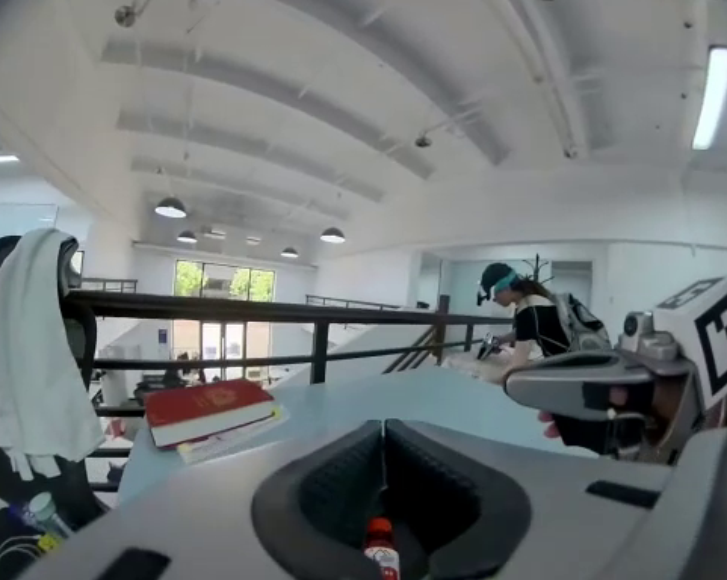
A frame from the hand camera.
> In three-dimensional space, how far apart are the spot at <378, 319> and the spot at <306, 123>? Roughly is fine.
I get 352 cm.
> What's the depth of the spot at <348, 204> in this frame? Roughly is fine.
Estimated at 583 cm.
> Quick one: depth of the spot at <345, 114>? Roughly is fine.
Around 299 cm.
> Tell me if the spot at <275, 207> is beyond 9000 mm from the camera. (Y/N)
N
